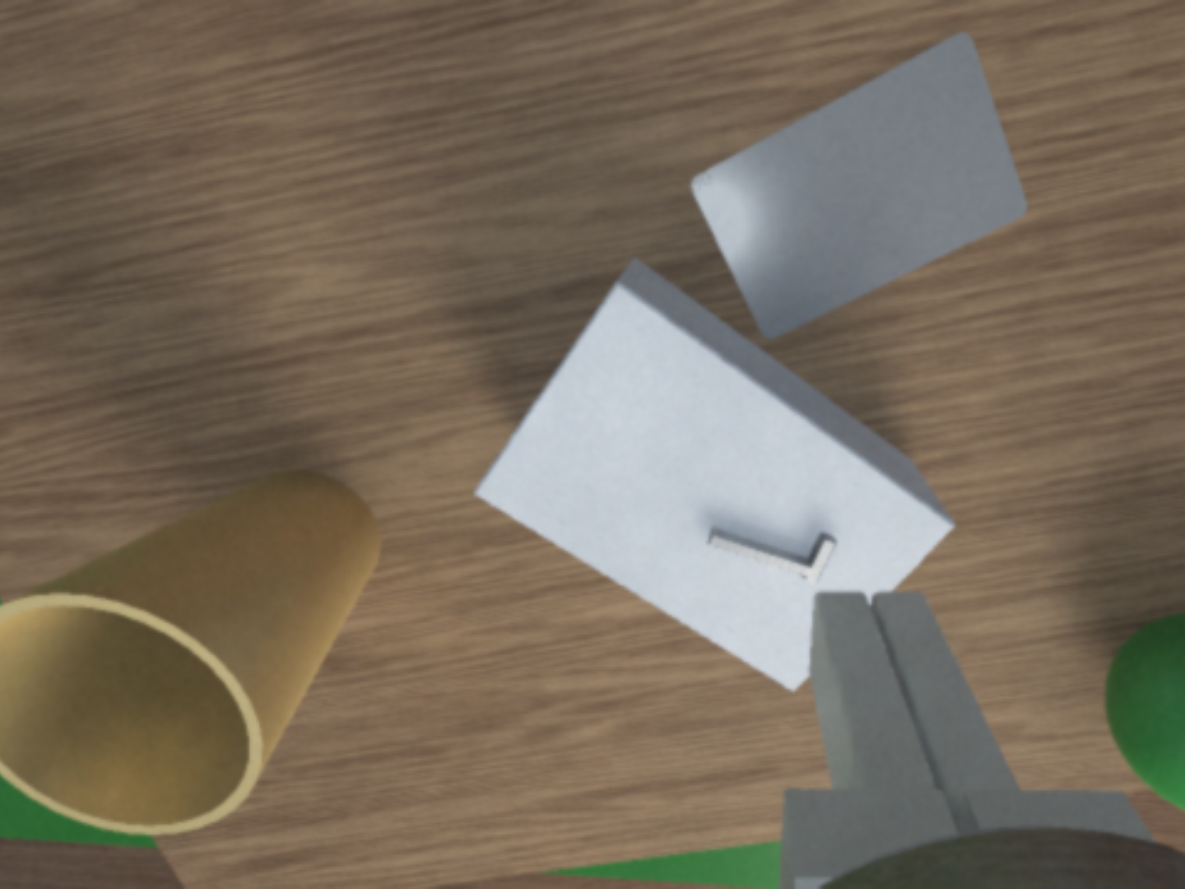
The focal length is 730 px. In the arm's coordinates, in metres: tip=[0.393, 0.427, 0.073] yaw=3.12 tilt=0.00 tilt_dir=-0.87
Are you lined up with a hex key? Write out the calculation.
Hex key: at (778, 556)
Going straight down, the gripper lands at: (823, 508)
Error right in the picture ≈ -0.013 m
Error up in the picture ≈ -0.013 m
Picture right, in the arm's axes = (cos(yaw), sin(yaw)) = (cos(3.12), sin(3.12)) = (-1.000, 0.022)
Picture up, in the arm's axes = (-sin(yaw), cos(yaw)) = (-0.022, -1.000)
Move = error right × picture right + error up × picture up = -0.013 × (-1.000, 0.022) + (-0.013) × (-0.022, -1.000) = (0.013, 0.013) m
New position = tip + move = (0.393, 0.427) + (0.013, 0.013) = (0.406, 0.440) m
Length of the move = √(0.013² + 0.013²) = 0.018 m
Lined up (within 0.02 m)? 0.018 < 0.02, so yes
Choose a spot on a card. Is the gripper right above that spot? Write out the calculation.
Card: at (865, 188)
Going straight down, the gripper lands at: (823, 508)
Error right in the picture ≈ 0.014 m
Error up in the picture ≈ 0.080 m
Picture right, in the arm's axes = (cos(yaw), sin(yaw)) = (cos(3.12), sin(3.12)) = (-1.000, 0.022)
Picture up, in the arm's axes = (-sin(yaw), cos(yaw)) = (-0.022, -1.000)
Move = error right × picture right + error up × picture up = 0.014 × (-1.000, 0.022) + 0.080 × (-0.022, -1.000) = (-0.016, -0.080) m
New position = tip + move = (0.393, 0.427) + (-0.016, -0.080) = (0.377, 0.347) m
Length of the move = √((-0.016)² + (-0.080)²) = 0.082 m
Lined up (within 0.02 m)? 0.082 ≥ 0.02, so no
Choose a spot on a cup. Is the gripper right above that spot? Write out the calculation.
Cup: at (144, 695)
Going straight down, the gripper lands at: (823, 508)
Error right in the picture ≈ -0.194 m
Error up in the picture ≈ -0.054 m
Picture right, in the arm's axes = (cos(yaw), sin(yaw)) = (cos(3.12), sin(3.12)) = (-1.000, 0.022)
Picture up, in the arm's axes = (-sin(yaw), cos(yaw)) = (-0.022, -1.000)
Move = error right × picture right + error up × picture up = -0.194 × (-1.000, 0.022) + (-0.054) × (-0.022, -1.000) = (0.195, 0.050) m
New position = tip + move = (0.393, 0.427) + (0.195, 0.050) = (0.588, 0.477) m
Length of the move = √(0.195² + 0.050²) = 0.201 m
Lined up (within 0.02 m)? 0.201 ≥ 0.02, so no
